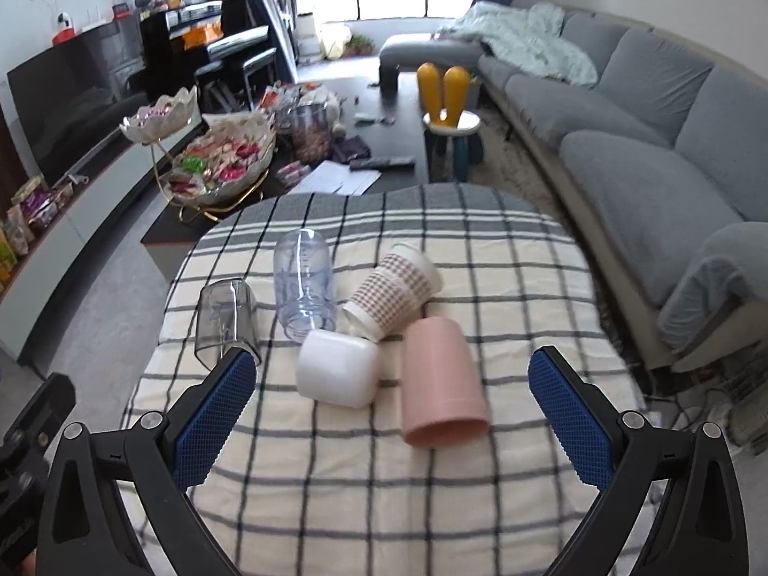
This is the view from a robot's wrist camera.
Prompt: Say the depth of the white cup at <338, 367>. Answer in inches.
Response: about 10.1 inches

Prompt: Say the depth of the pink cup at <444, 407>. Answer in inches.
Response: about 8.6 inches

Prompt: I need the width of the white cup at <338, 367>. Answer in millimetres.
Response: about 68 millimetres

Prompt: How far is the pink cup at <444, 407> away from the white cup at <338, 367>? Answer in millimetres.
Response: about 93 millimetres

